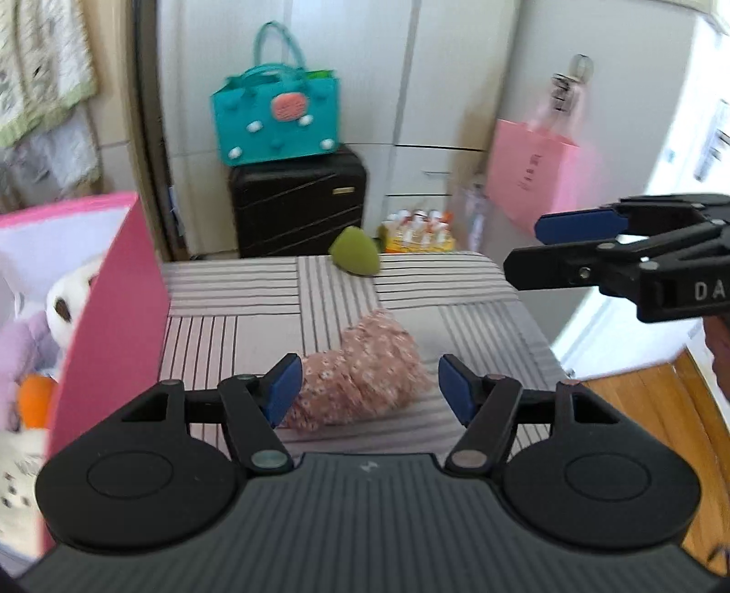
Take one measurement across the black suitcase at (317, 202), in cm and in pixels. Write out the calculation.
Physical size ≈ 33.7 cm
Edge pixels: (235, 219), (365, 193)
Apparent size = √((365 - 235)² + (219 - 193)²) = 133 px
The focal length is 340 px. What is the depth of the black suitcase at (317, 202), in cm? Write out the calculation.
Distance = focal length · physical size / apparent size = 340 · 33.7 / 133 = 86.2 cm
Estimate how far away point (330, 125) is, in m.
0.753
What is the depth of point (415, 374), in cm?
21.7
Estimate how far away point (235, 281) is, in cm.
30.2
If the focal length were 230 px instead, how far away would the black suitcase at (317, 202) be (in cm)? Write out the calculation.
Distance = focal length · physical size / apparent size = 230 · 33.7 / 133 = 58.3 cm
